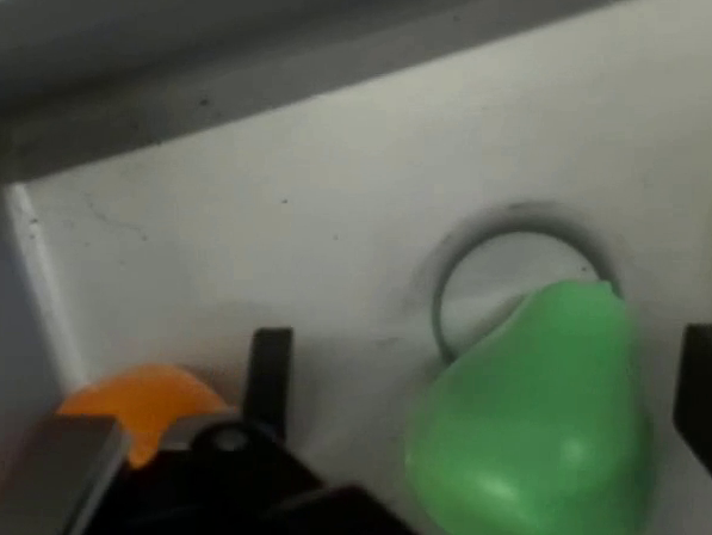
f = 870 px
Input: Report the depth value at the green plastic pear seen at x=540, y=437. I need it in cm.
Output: 13.7 cm
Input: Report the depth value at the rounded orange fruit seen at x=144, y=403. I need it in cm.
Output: 15.9 cm
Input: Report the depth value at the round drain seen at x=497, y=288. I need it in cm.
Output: 17.1 cm
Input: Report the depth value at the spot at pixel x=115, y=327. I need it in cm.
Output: 18.0 cm
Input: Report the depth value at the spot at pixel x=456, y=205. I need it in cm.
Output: 17.1 cm
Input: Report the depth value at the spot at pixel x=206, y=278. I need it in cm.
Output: 17.7 cm
